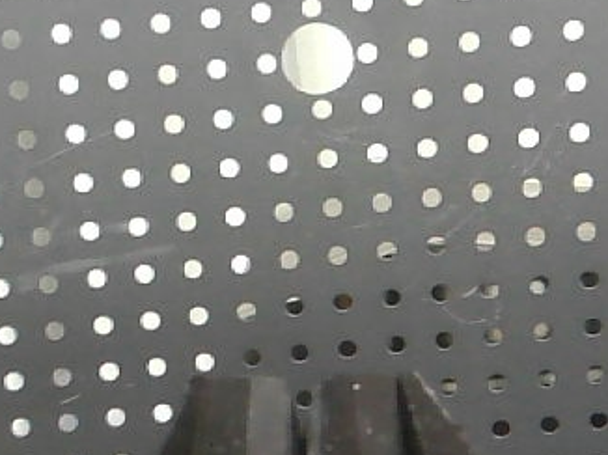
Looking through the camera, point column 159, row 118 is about 29.1 cm away.
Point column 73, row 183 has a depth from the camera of 29.6 cm.
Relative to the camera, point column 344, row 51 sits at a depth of 28.6 cm.
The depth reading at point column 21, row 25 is 28.8 cm.
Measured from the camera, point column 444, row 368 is 30.1 cm away.
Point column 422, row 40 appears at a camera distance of 28.4 cm.
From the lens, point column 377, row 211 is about 29.4 cm away.
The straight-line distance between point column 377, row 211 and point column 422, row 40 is 5.5 cm.
